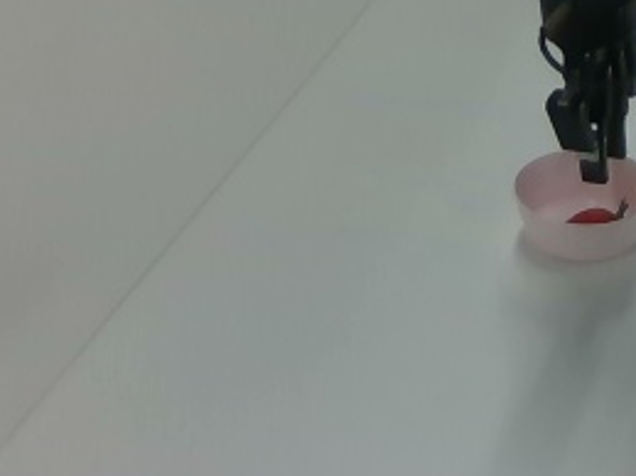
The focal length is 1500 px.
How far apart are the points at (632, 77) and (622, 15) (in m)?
0.11
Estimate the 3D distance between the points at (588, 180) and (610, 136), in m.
0.05
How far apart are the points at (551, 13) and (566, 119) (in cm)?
7.9
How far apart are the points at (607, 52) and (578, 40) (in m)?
0.05
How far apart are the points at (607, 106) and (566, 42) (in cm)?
6.6
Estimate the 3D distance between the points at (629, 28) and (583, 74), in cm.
4.8
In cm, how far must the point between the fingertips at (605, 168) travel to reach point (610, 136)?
2.6
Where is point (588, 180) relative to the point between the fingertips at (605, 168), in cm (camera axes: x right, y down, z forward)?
-1.7, 1.1, -2.2
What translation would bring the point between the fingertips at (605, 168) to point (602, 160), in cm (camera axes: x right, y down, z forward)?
-0.7, -0.3, -3.3
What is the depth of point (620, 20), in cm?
109.6
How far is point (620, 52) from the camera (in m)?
1.15
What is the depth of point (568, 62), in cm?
111.8
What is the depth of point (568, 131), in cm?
113.2
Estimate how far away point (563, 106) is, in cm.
111.0
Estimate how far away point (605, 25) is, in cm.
109.5
